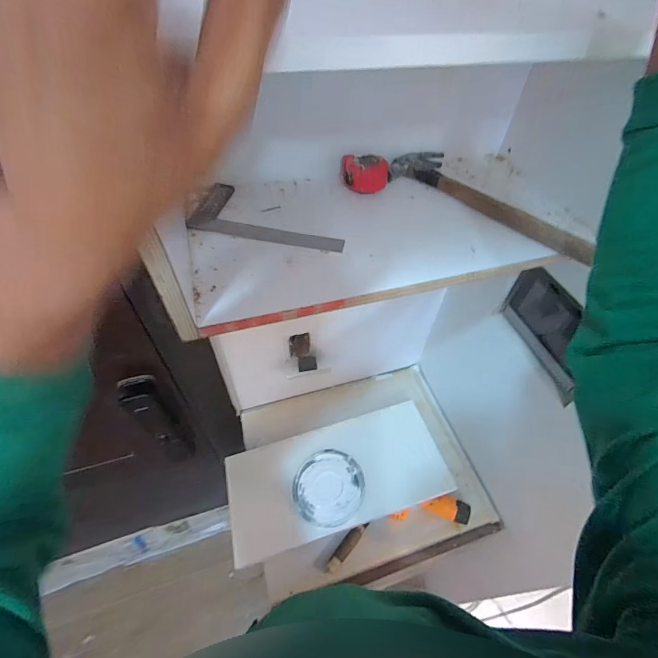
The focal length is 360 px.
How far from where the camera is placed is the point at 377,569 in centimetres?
84.4

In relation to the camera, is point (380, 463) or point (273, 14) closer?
point (273, 14)

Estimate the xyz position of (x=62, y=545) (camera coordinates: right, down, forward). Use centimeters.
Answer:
(-89.7, 72.7, 126.8)

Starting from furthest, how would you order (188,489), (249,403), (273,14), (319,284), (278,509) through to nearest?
(188,489)
(249,403)
(278,509)
(319,284)
(273,14)

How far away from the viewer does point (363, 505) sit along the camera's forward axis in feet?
2.914

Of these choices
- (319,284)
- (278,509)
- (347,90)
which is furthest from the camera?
(278,509)

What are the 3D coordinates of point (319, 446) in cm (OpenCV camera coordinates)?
(-2.6, 31.0, 96.2)

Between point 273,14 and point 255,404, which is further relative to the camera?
point 255,404

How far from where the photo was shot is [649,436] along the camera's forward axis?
0.225m

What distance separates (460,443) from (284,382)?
544 millimetres

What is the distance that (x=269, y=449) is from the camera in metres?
0.969

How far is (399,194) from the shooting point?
1.746ft

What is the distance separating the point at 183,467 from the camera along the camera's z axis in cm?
153.2

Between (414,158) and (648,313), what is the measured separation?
413 mm

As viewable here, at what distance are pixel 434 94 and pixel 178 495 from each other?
1644 millimetres

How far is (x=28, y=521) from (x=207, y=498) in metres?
1.506

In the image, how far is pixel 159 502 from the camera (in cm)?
148.7

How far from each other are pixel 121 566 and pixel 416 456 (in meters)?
1.523

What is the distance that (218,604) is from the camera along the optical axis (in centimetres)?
164.2

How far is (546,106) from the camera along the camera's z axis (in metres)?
0.531

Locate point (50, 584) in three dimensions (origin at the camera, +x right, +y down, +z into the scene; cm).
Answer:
(-110.6, 101.7, 150.6)

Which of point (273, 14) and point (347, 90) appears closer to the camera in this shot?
point (273, 14)

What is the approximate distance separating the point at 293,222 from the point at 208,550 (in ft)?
5.758
